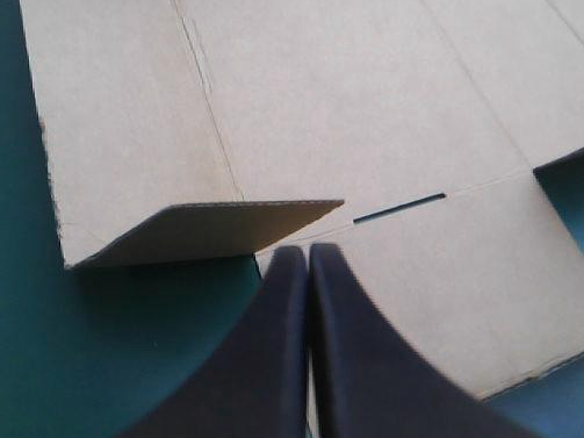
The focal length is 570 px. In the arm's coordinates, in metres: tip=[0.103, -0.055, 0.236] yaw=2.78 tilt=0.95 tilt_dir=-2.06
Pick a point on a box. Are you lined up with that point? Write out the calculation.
Box: pixel (330, 73)
Going straight down, the gripper lands at: (243, 413)
Gap right in the picture ≈ 0.050 m
Gap up in the picture ≈ 0.204 m
Picture right, in the arm's axes = (cos(yaw), sin(yaw)) = (cos(2.78), sin(2.78)) = (-0.935, 0.354)
Picture up, in the arm's axes = (-sin(yaw), cos(yaw)) = (-0.354, -0.935)
Move = gap right · picture right + gap up · picture up = 0.050 · (-0.935, 0.354) + 0.204 · (-0.354, -0.935) = (-0.119, -0.173) m
Target = tip + move = (0.103, -0.055) + (-0.119, -0.173) = (-0.016, -0.228) m
Distance to move = √((-0.119)² + (-0.173)²) = 0.210 m
Lined up (within 0.02 m)? 0.210 ≥ 0.02, so no
